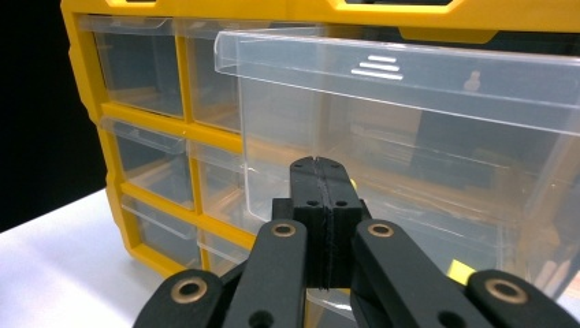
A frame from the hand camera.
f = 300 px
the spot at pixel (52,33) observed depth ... 40.5 inches
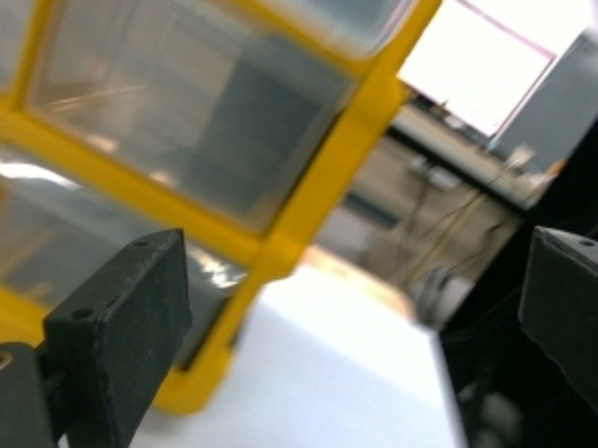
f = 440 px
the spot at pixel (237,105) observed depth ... 6.9 inches
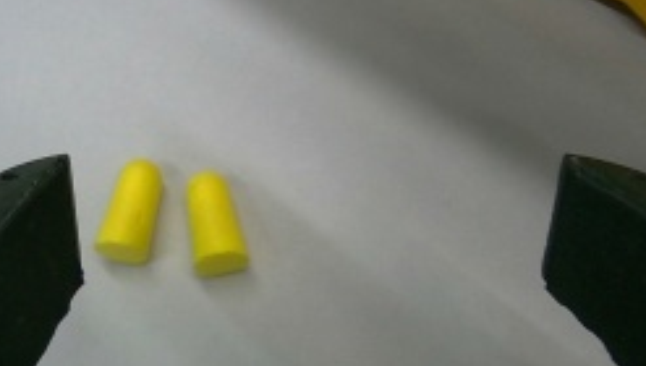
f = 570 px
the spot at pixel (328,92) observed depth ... 6.1 inches
